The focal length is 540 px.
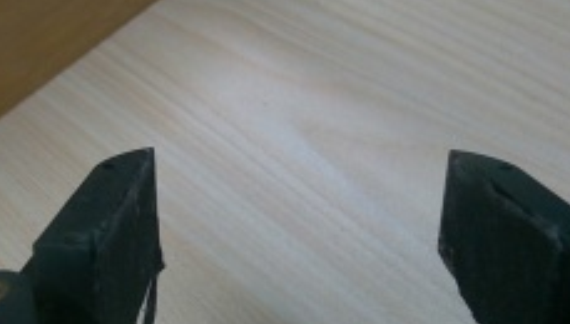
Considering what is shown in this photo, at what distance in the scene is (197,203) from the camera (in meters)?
0.161

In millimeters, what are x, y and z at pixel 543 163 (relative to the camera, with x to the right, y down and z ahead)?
(79, 0, 169)

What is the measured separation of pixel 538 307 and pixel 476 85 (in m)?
0.126

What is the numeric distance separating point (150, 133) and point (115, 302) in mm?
109

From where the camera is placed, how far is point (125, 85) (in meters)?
0.187

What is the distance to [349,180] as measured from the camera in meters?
0.166

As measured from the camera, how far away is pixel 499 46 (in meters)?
0.197

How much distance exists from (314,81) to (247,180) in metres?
0.046

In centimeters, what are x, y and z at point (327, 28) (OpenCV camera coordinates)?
(1.6, -5.0, 20.3)

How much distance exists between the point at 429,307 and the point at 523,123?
0.237 feet

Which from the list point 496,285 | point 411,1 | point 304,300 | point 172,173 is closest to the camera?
point 496,285

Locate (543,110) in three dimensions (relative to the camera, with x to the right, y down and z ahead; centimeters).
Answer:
(8.4, -1.7, 18.1)

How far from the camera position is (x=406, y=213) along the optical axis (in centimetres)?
16.0

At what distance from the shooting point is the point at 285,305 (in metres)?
0.144

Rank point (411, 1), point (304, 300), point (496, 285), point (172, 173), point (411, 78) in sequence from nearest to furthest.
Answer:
point (496, 285) < point (304, 300) < point (172, 173) < point (411, 78) < point (411, 1)

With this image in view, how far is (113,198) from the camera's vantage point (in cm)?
7.8

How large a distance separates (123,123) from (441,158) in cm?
10.3

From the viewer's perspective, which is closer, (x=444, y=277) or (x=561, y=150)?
(x=444, y=277)

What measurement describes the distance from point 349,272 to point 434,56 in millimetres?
89

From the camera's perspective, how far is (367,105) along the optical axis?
0.182 m

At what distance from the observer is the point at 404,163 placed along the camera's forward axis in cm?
16.9

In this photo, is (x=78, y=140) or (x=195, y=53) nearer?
(x=78, y=140)

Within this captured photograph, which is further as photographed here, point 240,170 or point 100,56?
point 100,56
